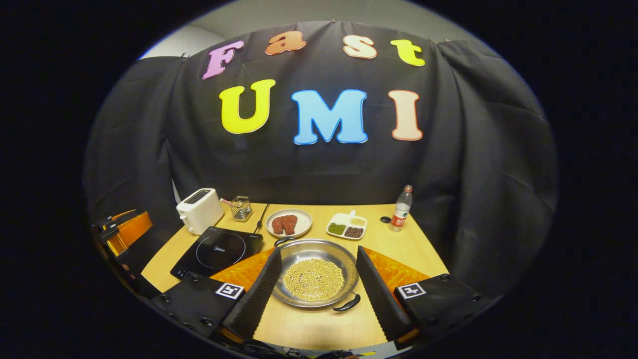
The distance from the camera to the pot at (314,273) is 42.5 cm.
distance from the divided dish at (347,227) to the induction cooktop at (219,251) is roughly 51.1 cm
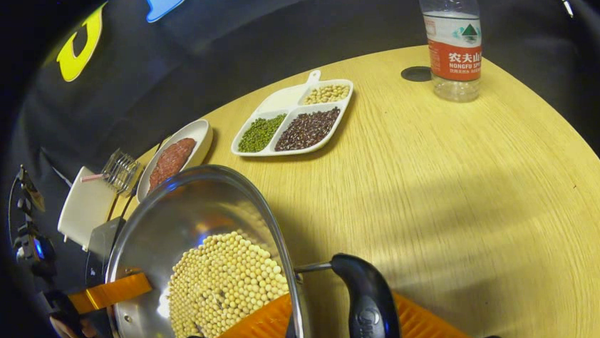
The distance from the camera to the pot at (207,264) is 20.9 cm.
distance from the pot at (207,264) to point (342,133) is roughly 22.1 cm
